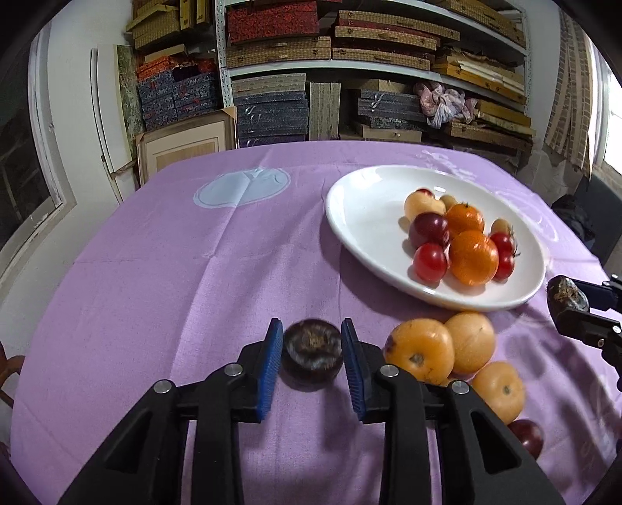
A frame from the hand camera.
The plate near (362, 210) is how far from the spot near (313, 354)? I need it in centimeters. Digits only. 19.1
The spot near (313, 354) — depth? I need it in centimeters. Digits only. 11.8
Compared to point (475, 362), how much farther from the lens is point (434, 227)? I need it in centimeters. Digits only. 7.0
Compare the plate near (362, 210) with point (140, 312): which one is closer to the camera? point (140, 312)
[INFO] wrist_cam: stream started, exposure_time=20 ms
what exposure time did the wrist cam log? 20 ms
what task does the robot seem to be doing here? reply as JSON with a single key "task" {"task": "picking up fruit from the table, probably to put on the plate"}
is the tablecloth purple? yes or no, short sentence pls Yes, the tablecloth is purple.
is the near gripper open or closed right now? The gripper is open.
